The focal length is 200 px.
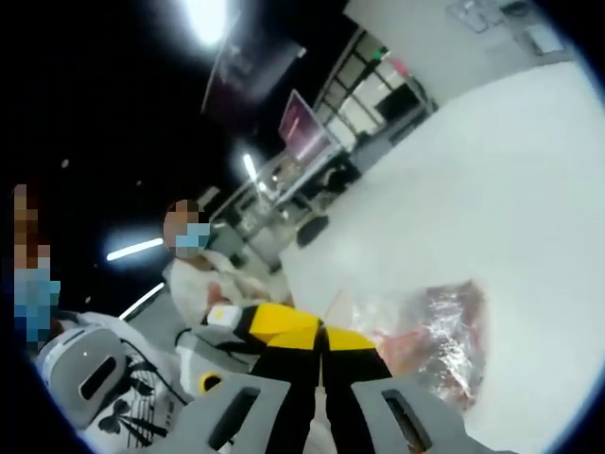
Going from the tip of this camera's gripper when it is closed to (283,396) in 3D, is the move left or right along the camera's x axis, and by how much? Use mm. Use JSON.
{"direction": "left", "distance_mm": 22}

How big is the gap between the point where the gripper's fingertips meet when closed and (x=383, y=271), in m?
0.091

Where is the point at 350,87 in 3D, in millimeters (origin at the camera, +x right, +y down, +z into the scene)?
(695, -3069, 3287)

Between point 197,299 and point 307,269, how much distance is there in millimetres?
455

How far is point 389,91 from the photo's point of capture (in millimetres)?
2759

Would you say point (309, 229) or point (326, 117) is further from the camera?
point (326, 117)

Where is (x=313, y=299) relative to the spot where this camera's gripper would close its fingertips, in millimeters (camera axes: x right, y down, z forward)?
(-16, 28, 123)

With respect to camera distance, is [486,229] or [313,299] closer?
[486,229]

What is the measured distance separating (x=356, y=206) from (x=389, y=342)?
1.187 ft

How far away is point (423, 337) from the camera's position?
0.082m

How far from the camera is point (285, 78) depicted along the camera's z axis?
49.4 centimetres

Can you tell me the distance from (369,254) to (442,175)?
0.566 ft

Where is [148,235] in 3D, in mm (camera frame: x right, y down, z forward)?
(-3029, -2, 2665)

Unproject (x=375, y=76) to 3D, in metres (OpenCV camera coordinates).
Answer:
(1.076, -2.904, 2.676)

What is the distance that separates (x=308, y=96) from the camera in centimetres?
421.6

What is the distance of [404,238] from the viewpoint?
21.5 centimetres

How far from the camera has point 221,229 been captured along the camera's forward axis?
364.9 cm

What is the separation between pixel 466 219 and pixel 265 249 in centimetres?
356.4

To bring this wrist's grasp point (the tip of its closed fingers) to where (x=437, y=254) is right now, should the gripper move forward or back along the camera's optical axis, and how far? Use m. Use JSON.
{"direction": "forward", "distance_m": 0.029}

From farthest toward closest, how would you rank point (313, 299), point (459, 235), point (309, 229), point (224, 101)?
point (224, 101), point (309, 229), point (313, 299), point (459, 235)

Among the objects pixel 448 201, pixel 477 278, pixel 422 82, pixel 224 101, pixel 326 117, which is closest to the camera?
pixel 477 278

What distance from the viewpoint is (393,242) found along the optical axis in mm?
224

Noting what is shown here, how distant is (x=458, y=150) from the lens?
271mm

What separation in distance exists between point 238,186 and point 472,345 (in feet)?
16.369

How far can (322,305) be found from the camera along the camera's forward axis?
0.225m

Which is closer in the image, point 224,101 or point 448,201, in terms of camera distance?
point 448,201

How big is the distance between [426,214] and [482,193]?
7.6 cm
